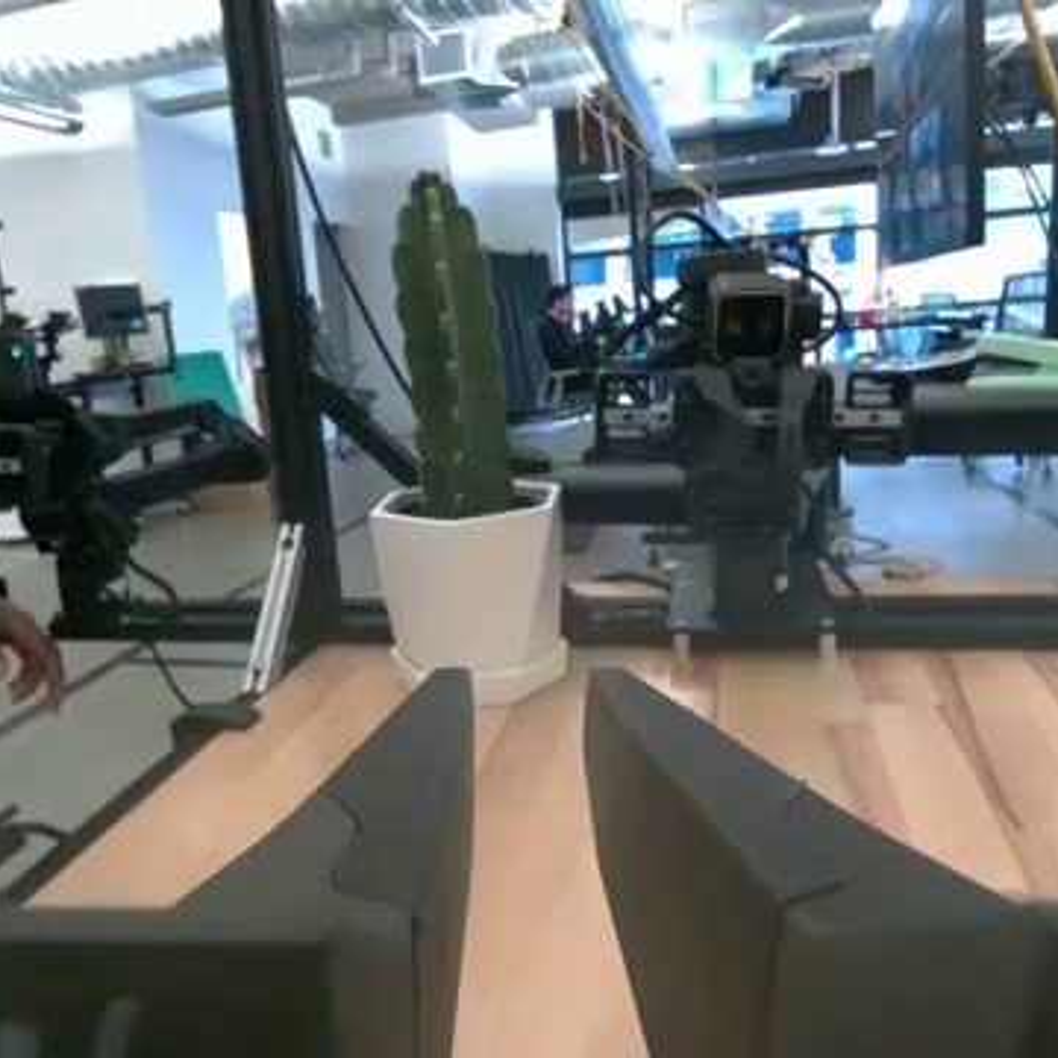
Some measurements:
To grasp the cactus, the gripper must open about 6.1 centimetres.
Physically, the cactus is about 22.8 centimetres in length.
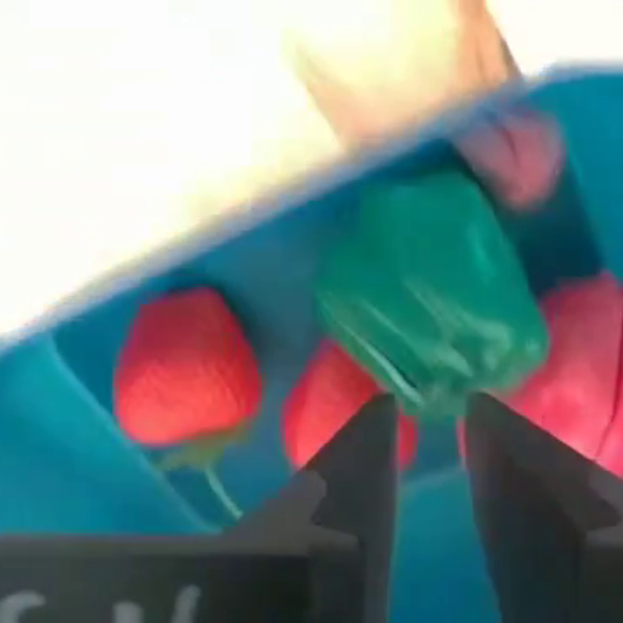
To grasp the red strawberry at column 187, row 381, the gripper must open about 3.6 centimetres.
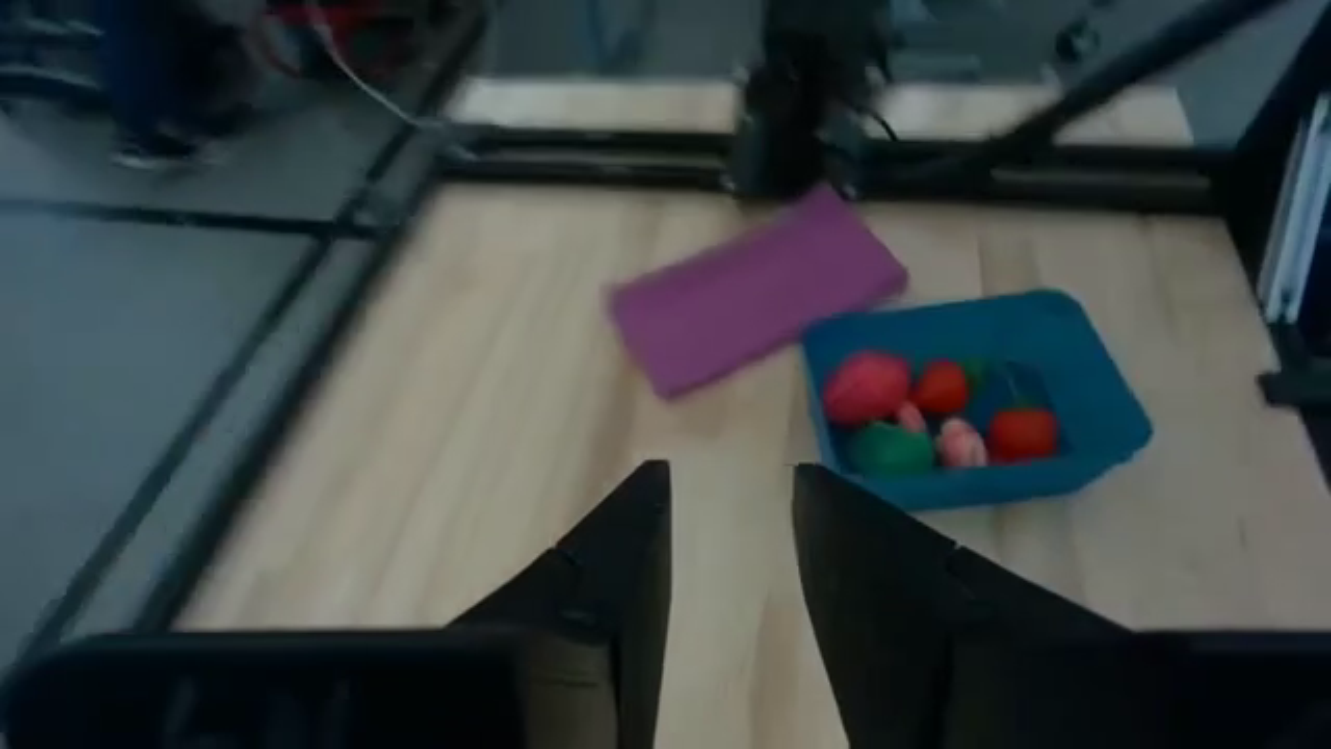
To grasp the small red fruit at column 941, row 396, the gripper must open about 3.3 centimetres.
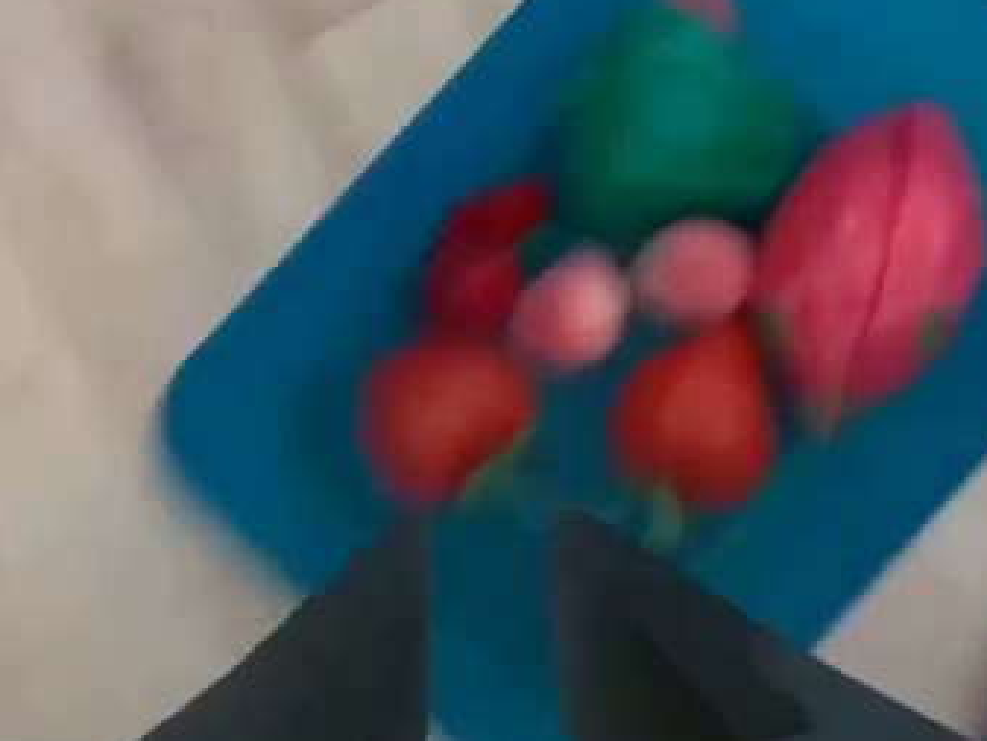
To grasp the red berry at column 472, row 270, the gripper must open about 2.3 centimetres.
